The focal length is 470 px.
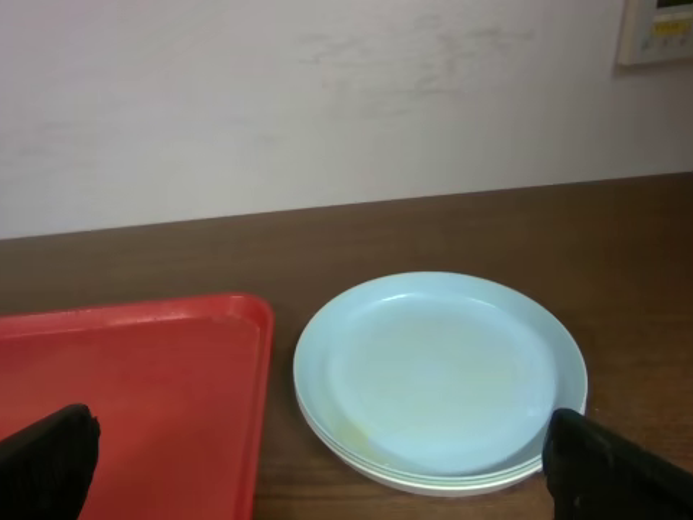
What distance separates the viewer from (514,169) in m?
0.617

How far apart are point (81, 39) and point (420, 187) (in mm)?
442

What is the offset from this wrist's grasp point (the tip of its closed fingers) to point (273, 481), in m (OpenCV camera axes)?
(-0.037, 0.097, 0.180)

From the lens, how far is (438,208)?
589 mm

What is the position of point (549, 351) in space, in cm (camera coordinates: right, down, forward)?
(14.0, 6.3, 33.2)

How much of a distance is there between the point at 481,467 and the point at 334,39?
46.0 cm

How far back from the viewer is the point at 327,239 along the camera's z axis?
543mm

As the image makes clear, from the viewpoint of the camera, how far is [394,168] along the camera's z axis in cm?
60.7

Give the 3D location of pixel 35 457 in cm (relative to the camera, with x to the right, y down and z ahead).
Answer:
(-5.0, 3.2, 7.2)

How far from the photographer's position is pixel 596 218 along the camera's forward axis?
1.745ft

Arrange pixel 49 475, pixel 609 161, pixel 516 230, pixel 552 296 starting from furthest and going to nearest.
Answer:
pixel 609 161, pixel 516 230, pixel 552 296, pixel 49 475

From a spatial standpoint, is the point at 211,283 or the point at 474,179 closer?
the point at 211,283

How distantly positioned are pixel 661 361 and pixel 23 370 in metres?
0.493

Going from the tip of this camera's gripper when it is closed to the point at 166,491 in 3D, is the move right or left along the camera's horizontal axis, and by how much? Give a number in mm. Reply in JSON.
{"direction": "left", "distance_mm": 101}

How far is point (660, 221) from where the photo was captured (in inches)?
20.22

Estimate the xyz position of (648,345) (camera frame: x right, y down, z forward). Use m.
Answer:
(0.220, 0.063, 0.353)

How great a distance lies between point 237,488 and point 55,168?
507 mm

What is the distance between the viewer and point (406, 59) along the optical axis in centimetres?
54.6

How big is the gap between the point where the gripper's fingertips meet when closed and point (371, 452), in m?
0.208

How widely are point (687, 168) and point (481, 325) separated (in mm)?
457

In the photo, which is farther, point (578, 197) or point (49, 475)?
point (578, 197)

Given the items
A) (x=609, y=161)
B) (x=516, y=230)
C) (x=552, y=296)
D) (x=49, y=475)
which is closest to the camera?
(x=49, y=475)

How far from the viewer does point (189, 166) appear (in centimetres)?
59.0

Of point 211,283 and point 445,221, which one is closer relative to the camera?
point 211,283

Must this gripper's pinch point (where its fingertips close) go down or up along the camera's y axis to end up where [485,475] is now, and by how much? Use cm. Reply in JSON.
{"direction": "down", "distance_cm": 7.9}

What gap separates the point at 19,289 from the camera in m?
0.498

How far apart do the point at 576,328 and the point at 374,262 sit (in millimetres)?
195
